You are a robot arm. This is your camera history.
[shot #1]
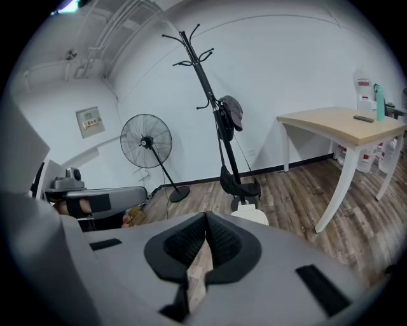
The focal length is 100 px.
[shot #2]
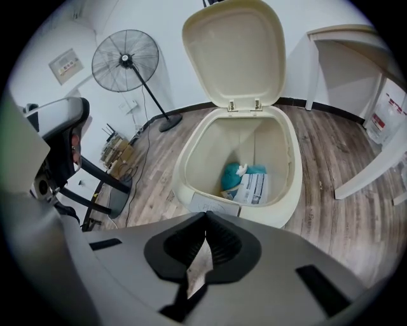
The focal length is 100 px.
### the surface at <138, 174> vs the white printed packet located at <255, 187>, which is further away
surface at <138, 174>

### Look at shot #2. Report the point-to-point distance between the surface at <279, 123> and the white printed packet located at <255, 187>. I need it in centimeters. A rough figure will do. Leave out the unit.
27

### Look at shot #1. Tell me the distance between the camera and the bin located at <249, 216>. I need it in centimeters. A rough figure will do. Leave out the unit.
47

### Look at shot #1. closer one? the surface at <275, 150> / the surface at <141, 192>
surface at <141, 192>

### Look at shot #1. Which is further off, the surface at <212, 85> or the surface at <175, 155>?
surface at <175, 155>

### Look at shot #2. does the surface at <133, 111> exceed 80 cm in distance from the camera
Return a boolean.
True

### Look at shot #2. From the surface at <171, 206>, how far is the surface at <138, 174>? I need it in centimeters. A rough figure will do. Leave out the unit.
66

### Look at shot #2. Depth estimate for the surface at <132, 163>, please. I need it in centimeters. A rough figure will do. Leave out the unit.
118

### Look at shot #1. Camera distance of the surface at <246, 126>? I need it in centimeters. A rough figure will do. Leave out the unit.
114

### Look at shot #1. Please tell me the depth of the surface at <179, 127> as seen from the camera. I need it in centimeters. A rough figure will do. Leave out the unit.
142

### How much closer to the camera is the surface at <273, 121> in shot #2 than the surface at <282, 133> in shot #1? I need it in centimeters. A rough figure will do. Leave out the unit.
82

